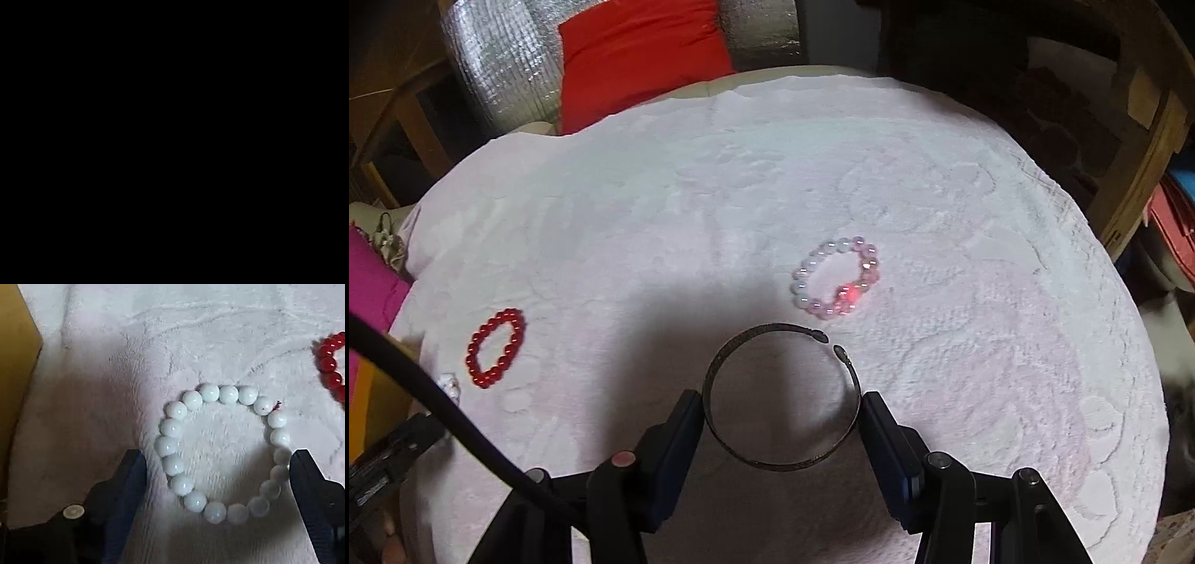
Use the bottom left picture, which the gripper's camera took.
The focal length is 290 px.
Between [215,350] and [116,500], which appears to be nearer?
[116,500]

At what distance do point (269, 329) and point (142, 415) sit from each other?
0.092 metres

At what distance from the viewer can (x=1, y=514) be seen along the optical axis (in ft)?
0.379

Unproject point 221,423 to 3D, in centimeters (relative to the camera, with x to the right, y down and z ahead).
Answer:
(2.3, 0.0, 13.5)

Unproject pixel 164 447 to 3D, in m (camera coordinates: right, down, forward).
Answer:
(-0.004, 0.010, 0.130)

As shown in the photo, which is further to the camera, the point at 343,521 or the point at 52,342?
the point at 52,342

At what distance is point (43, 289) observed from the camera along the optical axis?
0.175m

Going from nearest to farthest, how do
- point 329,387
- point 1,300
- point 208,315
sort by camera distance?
point 1,300, point 329,387, point 208,315

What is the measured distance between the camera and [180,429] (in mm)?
134

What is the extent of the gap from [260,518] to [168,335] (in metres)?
0.106

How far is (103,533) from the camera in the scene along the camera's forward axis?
0.245 feet

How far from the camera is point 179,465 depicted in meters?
0.127

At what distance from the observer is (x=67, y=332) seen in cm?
15.7

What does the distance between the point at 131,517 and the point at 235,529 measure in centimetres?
4.6

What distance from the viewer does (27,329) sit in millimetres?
132

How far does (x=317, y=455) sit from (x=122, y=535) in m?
0.098

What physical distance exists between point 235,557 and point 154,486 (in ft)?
0.149

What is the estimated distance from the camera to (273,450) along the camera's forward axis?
0.130 meters

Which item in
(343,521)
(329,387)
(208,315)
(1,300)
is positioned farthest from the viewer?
(208,315)

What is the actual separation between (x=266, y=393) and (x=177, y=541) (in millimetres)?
84

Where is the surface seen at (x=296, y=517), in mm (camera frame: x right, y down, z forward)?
(53, 43, 117)

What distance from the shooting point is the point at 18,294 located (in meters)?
0.117

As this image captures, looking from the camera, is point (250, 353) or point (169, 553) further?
point (250, 353)
